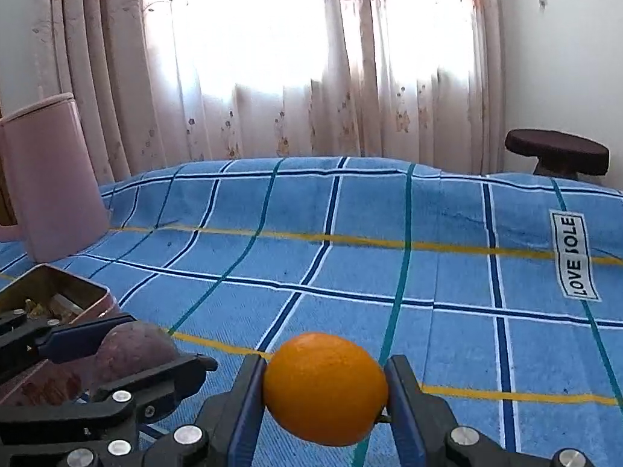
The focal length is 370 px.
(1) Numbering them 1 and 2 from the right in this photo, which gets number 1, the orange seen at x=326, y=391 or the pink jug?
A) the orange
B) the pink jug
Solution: A)
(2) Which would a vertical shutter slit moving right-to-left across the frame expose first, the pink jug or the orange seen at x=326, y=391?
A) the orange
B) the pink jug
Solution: A)
